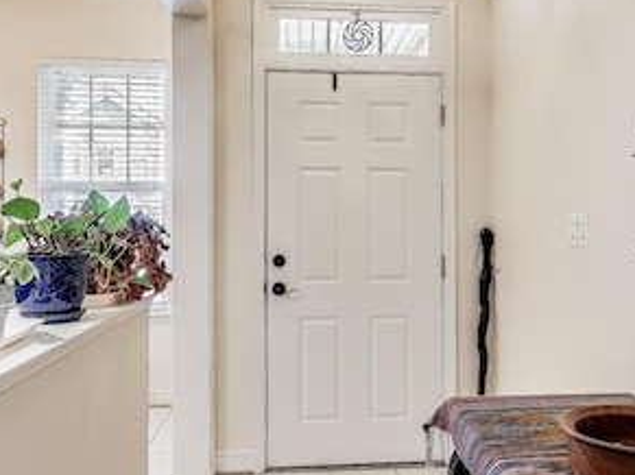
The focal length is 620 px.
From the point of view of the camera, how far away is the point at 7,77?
14.3 feet

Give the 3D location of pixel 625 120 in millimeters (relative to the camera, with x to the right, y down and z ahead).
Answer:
(927, -352, 1786)

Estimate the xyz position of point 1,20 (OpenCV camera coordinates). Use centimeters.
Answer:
(-215, -150, 434)

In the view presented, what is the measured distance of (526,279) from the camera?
107 inches

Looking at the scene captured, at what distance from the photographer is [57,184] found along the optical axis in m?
4.48

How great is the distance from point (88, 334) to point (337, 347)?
196cm

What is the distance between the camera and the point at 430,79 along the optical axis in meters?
3.19

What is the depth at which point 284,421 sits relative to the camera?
328 cm

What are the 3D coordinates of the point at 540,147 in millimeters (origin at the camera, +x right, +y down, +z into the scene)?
(921, -377, 2483)

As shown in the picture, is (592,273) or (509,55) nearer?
(592,273)

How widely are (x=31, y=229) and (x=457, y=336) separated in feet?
7.61

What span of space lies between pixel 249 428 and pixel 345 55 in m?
1.96

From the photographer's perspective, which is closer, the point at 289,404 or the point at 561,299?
the point at 561,299

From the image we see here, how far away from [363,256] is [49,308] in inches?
77.0

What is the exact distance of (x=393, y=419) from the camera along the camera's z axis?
130 inches

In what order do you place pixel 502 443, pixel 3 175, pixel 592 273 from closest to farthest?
pixel 502 443 < pixel 592 273 < pixel 3 175

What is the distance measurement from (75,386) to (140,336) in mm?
568

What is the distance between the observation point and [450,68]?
3178 mm

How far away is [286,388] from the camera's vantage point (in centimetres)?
327

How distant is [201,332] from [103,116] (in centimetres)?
211

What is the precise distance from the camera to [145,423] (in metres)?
2.01

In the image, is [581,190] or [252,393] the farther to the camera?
[252,393]

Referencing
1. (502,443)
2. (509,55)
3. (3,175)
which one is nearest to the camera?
(502,443)
